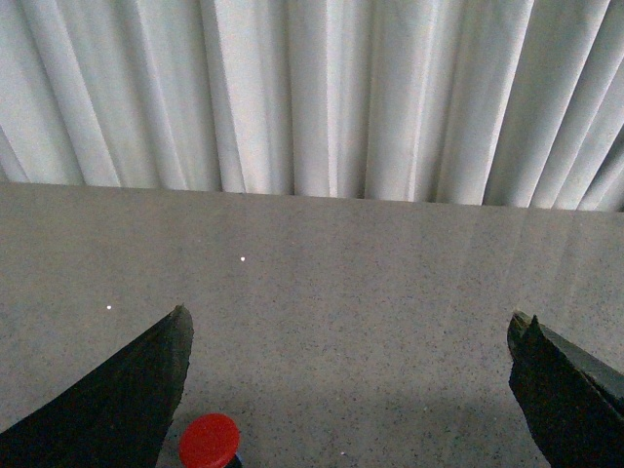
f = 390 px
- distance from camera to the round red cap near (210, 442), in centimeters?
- 24.7 centimeters, roughly.
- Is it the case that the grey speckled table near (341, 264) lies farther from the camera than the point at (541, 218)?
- no
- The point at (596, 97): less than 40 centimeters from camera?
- no
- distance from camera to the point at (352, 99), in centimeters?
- Estimated at 64.5 centimeters.
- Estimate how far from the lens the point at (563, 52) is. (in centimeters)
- Estimated at 53.5 centimeters.
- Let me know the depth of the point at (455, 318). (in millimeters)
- It's 447 millimeters away.
